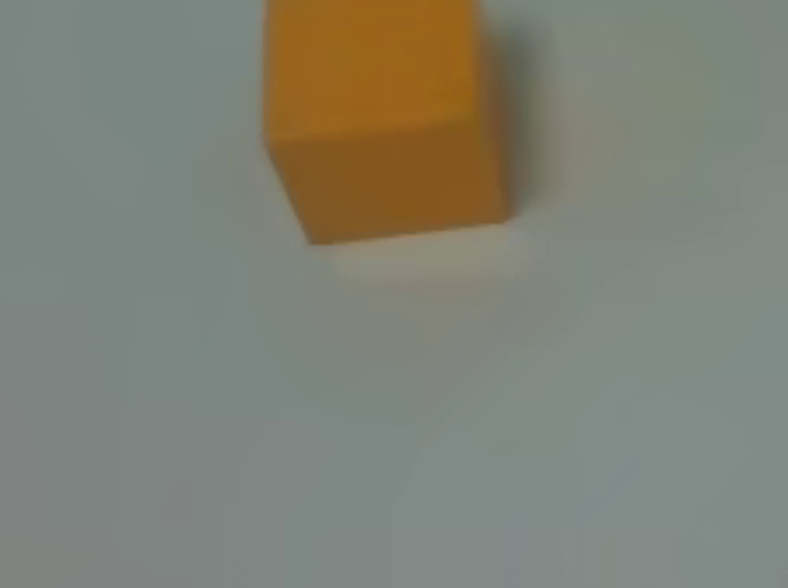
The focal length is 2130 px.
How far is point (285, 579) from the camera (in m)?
0.323
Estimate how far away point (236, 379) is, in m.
0.345
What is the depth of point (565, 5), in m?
0.383
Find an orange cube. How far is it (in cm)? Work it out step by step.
Location: (383, 124)
Opposite edges: (264, 112), (490, 82)
Span in pixels = √((490 − 264)² + (112 − 82)²) = 228 px
True span ≈ 3.6 cm
Distance = focal length × true span ÷ span in pixels = 2130 × 3.6 ÷ 228 = 33.6 cm
